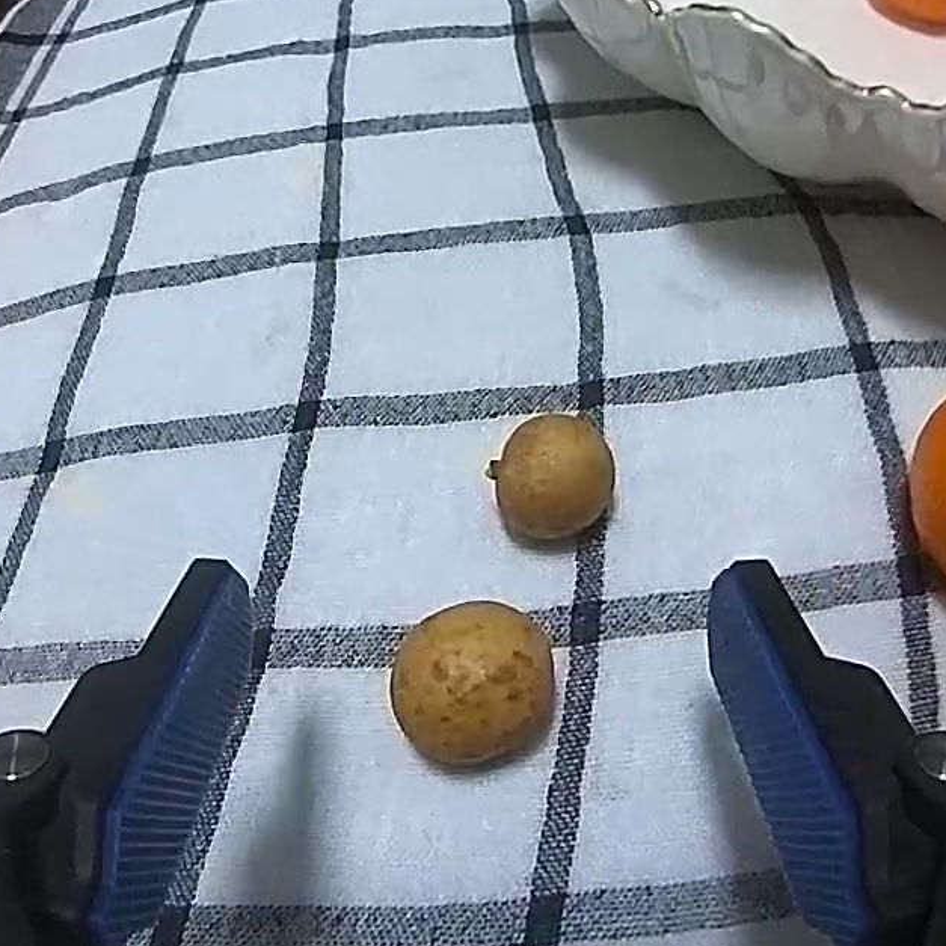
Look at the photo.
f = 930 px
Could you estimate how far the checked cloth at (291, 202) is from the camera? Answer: The camera is separated from the checked cloth at (291, 202) by 9.8 in.
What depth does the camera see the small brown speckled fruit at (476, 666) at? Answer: The small brown speckled fruit at (476, 666) lies at roughly 5.3 in from the camera.
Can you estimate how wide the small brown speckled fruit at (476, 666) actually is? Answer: The real width of the small brown speckled fruit at (476, 666) is roughly 1.0 in.
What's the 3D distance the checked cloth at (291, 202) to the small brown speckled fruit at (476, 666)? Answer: The vector from the checked cloth at (291, 202) to the small brown speckled fruit at (476, 666) has a length of 6.0 in.
